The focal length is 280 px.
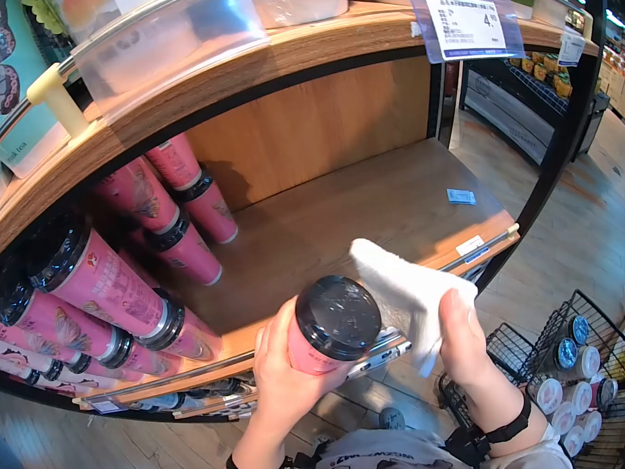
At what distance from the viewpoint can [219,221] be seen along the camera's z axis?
557mm

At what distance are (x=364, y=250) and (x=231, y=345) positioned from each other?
0.340 m

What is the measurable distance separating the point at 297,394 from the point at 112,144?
10.62 inches

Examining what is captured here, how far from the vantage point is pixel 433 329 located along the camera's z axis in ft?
0.714

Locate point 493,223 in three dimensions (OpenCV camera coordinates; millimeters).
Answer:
(393, -30, 519)

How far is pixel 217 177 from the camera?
565 millimetres

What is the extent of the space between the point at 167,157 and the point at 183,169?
0.125 feet

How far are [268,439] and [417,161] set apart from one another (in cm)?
65.2

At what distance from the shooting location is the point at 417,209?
57.4 centimetres

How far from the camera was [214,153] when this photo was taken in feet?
1.725

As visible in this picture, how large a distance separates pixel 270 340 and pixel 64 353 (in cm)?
32.9

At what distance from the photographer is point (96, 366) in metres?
0.333

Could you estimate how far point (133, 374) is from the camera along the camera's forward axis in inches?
16.87

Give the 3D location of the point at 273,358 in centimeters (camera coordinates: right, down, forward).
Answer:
(-3.8, 12.3, 26.1)

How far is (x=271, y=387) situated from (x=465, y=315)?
198 millimetres

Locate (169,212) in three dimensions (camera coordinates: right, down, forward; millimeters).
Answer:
(-216, -37, 389)

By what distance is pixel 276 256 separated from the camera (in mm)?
563

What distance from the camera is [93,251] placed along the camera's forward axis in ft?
0.643
